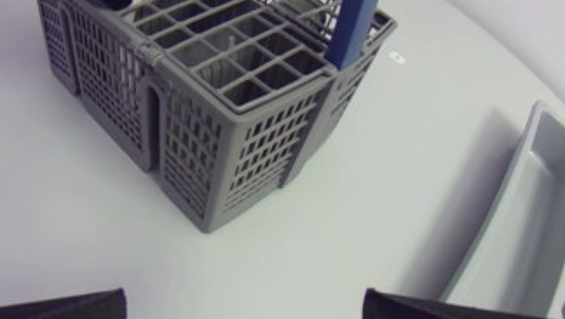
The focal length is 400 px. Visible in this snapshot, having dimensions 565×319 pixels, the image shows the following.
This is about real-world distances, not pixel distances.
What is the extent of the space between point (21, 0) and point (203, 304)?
38.6 cm

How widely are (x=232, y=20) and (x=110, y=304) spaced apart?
147 mm

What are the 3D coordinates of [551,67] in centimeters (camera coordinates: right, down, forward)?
(44.5, -16.2, 53.2)

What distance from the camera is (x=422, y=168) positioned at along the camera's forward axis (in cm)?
33.9

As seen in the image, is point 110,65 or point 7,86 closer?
point 110,65

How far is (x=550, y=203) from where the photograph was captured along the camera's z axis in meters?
0.359

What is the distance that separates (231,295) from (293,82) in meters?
0.135

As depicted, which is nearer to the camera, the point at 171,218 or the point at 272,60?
the point at 272,60

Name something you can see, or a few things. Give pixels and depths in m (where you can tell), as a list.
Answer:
- basket (231, 96)
- organizer (525, 218): 0.341 m

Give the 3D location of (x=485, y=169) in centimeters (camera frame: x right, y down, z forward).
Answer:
(20.6, 0.6, 36.5)

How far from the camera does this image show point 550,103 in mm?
503

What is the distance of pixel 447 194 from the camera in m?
0.329

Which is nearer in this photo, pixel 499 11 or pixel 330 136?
pixel 330 136

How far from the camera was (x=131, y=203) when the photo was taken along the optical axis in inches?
9.83

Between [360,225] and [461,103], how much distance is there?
0.227m

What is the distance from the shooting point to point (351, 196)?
0.300m

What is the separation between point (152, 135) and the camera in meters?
0.230

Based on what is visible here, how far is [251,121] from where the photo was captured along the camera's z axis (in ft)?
0.532
